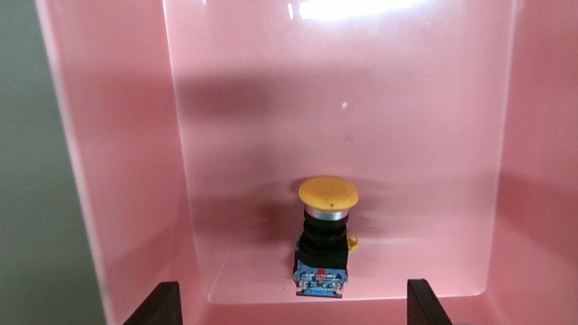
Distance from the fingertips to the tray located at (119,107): 12.4 centimetres.
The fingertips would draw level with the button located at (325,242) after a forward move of 8.6 centimetres.
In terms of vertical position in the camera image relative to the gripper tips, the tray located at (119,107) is further up.
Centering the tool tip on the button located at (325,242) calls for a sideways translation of 1.5 centimetres to the right.
